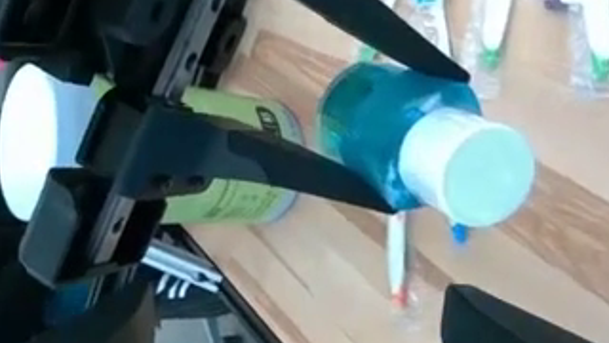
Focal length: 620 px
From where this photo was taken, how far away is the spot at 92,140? 18.0 cm
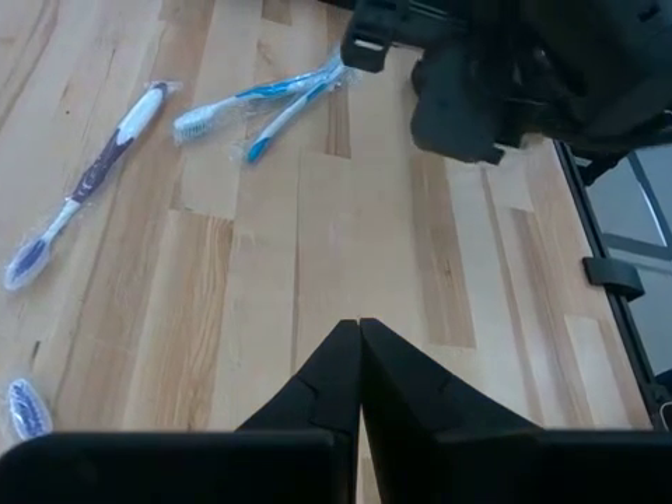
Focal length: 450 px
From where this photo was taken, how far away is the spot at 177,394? 24.2 cm
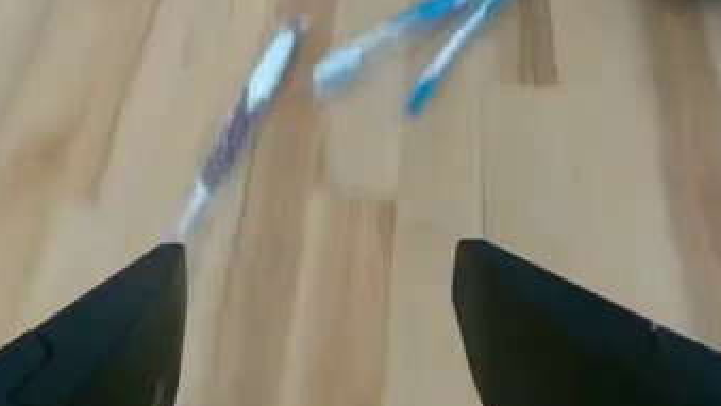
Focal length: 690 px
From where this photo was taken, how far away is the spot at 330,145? 37.6 cm
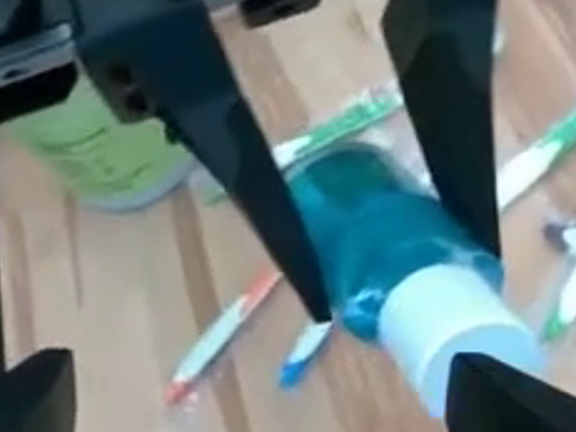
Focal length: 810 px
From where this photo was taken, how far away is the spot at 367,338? 16.4 cm
